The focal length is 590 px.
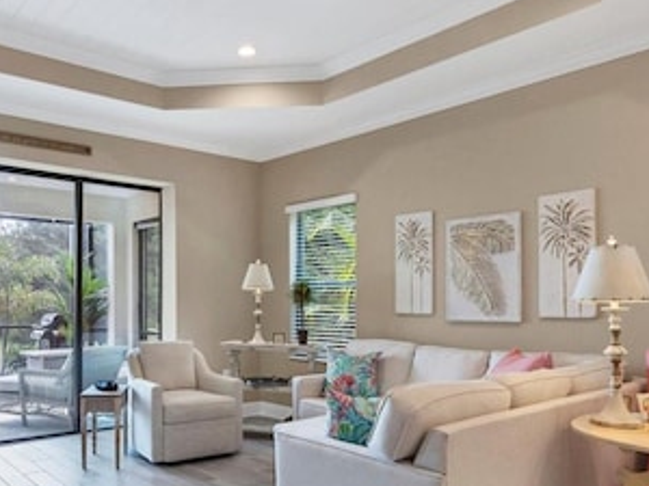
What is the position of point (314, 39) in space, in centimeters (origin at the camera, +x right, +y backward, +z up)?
(-11, -465, 153)

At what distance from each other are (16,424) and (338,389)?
3893 mm

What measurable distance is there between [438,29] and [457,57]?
10.3 inches

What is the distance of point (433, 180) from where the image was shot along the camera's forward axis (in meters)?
5.12

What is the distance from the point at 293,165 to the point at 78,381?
3148 millimetres

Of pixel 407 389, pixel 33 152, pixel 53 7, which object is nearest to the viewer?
pixel 407 389

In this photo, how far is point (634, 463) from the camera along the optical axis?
11.2 feet

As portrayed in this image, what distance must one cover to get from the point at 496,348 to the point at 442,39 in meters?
2.28

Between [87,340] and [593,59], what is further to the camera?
[87,340]

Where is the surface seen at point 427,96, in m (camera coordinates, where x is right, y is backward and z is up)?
(0.79, -5.04, 1.17)

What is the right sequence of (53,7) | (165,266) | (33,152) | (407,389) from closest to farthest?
(407,389) → (53,7) → (33,152) → (165,266)

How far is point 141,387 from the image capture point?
459cm

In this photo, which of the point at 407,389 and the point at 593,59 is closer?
the point at 407,389

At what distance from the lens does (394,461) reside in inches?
94.6

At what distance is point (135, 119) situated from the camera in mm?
5403

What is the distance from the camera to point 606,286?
277 centimetres

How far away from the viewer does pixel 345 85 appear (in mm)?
5039

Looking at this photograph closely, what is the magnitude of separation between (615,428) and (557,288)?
67.9 inches

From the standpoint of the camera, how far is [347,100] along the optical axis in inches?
201

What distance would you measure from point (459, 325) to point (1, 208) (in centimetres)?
410

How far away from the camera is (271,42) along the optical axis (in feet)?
15.3

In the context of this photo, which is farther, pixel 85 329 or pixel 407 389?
pixel 85 329

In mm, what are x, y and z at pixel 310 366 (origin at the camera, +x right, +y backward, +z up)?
(-182, -6199, -1318)
